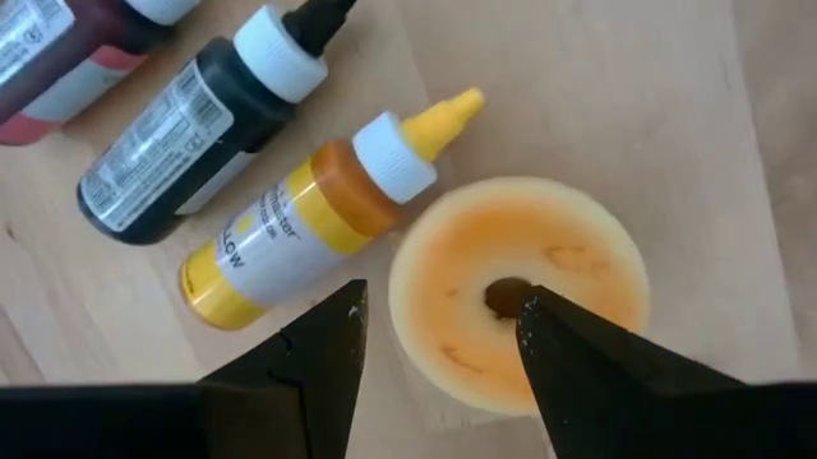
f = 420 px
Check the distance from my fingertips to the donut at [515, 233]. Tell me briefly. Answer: Around 3.0 cm to the donut.
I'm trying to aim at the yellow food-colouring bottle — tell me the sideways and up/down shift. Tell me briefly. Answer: 4.0 cm to the left and 1.2 cm up.
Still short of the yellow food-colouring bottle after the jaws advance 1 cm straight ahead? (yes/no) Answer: Yes.
